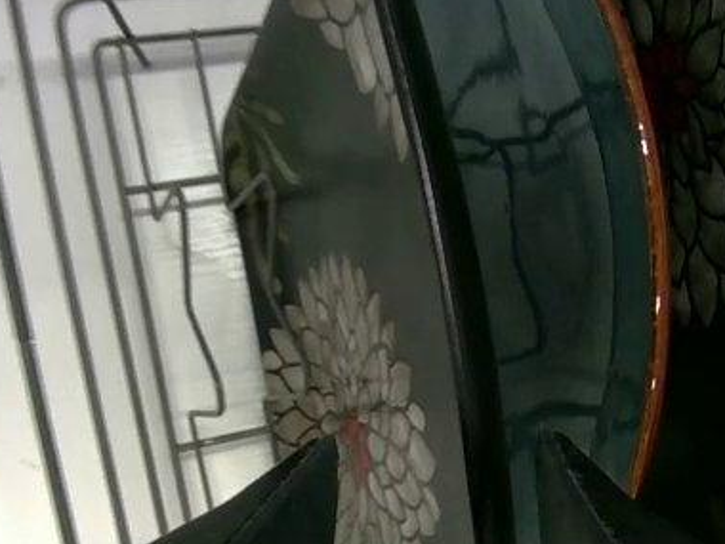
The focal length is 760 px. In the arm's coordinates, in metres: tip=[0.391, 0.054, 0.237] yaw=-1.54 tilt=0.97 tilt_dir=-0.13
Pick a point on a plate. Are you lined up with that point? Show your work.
Plate: at (393, 289)
Spot straight below the gripper: (433, 449)
Offset right in the image: about -0.006 m
Offset up in the image: about 0.034 m
Image right, in the arm's axes = (cos(yaw), sin(yaw)) = (cos(-1.54), sin(-1.54)) = (0.031, -1.000)
Image up, in the arm's axes = (-sin(yaw), cos(yaw)) = (1.000, 0.031)
Move = offset right * image right + offset up * image up = -0.006 * (0.031, -1.000) + 0.034 * (1.000, 0.031) = (0.034, 0.007) m
Target = tip + move = (0.391, 0.054) + (0.034, 0.007) = (0.425, 0.061) m
Length of the move = sqrt(0.034^2 + 0.007^2) = 0.035 m
Lined up (within 0.02 m)? 0.035 >= 0.02, so no
